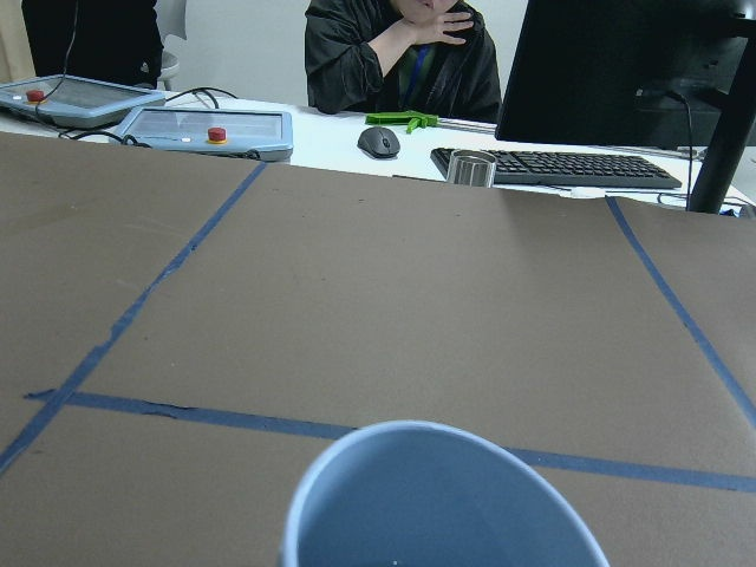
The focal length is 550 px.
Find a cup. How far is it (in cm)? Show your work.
Position in the image: (470, 165)
Endpoints: (449, 165), (494, 170)
Size in the image = √((494 - 449)² + (170 - 165)²) = 45 px
True size ≈ 5.4 cm
Distance from the camera = focal length × true size / size in the image = 550 × 5.4 / 45 = 66.0 cm
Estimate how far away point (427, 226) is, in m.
0.53
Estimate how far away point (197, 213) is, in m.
0.51
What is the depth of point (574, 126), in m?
0.69
